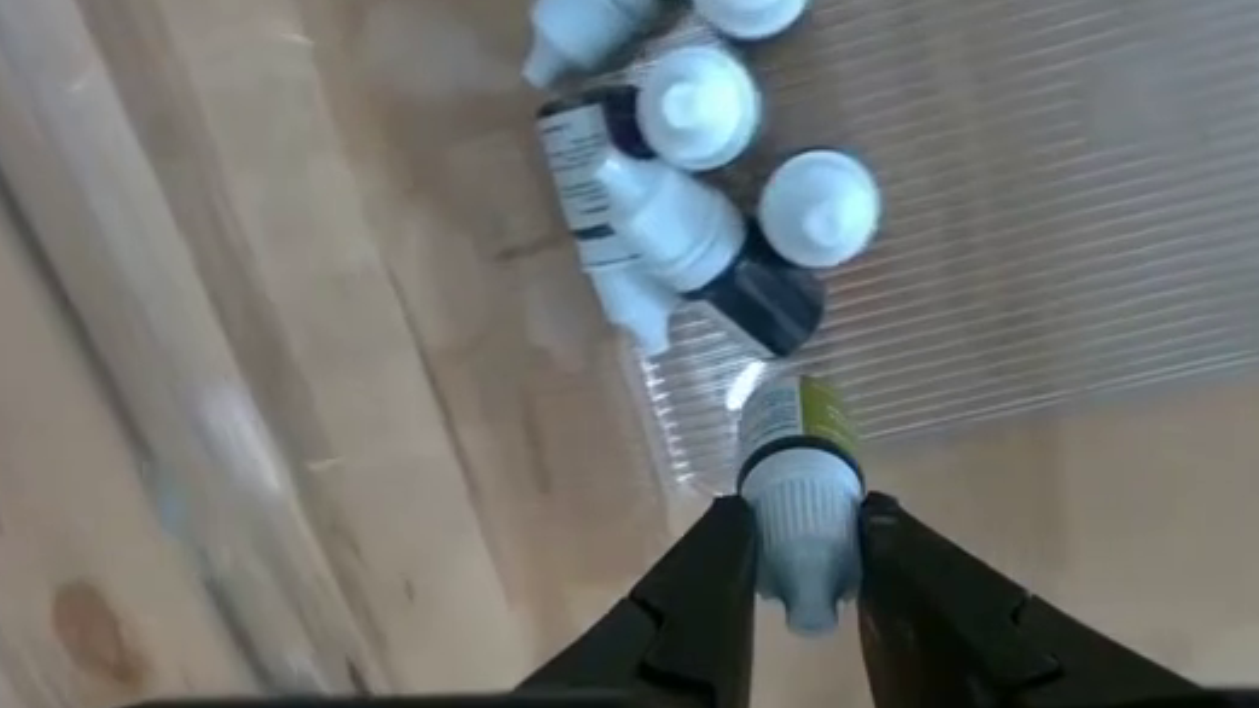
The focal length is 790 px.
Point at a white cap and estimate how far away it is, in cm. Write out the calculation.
Position in the image: (822, 206)
Opposite edges: (759, 209), (880, 209)
Span in pixels = 880 - 759 = 121 px
Physical span ≈ 2.1 cm
Depth = focal length × physical span / span in pixels = 790 × 2.1 / 121 = 13.7 cm
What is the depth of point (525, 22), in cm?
14.9
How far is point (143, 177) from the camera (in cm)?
16.2
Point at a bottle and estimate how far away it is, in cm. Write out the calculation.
Position in the image: (699, 93)
Opposite edges: (639, 108), (762, 108)
Span in pixels = 762 - 639 = 123 px
Physical span ≈ 1.9 cm
Depth = focal length × physical span / span in pixels = 790 × 1.9 / 123 = 12.2 cm
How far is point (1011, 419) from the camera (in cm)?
17.1
